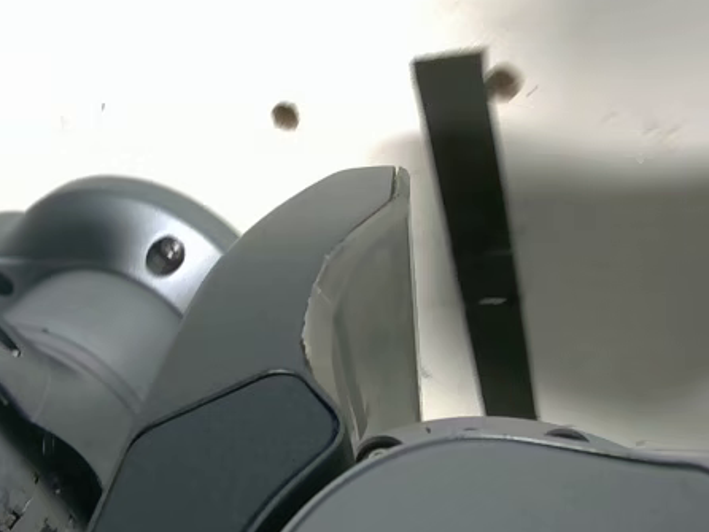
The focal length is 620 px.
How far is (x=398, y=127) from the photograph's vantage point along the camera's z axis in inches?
6.93

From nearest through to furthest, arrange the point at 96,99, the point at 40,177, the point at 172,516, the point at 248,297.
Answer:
the point at 172,516 < the point at 248,297 < the point at 96,99 < the point at 40,177

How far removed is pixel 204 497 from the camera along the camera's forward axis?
2.56 inches

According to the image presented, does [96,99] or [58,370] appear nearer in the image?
[58,370]

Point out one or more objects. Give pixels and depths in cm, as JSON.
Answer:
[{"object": "black strip", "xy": [472, 253], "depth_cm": 19.3}]

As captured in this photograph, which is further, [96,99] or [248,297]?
[96,99]

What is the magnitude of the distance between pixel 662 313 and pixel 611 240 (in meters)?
0.031

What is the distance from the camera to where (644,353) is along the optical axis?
19.7 centimetres

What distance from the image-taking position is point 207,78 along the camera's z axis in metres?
0.184

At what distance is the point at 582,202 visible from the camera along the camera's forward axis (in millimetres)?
173

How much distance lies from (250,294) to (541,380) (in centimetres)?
15.3

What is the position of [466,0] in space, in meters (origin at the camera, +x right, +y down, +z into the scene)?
(0.028, -0.067, 0.151)

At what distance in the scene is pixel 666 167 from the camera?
0.527 feet

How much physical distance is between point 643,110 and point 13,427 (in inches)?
6.87

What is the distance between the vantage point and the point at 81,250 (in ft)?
0.679

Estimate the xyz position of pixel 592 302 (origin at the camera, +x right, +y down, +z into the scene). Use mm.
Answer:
(75, 12, 191)

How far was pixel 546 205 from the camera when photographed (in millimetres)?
177
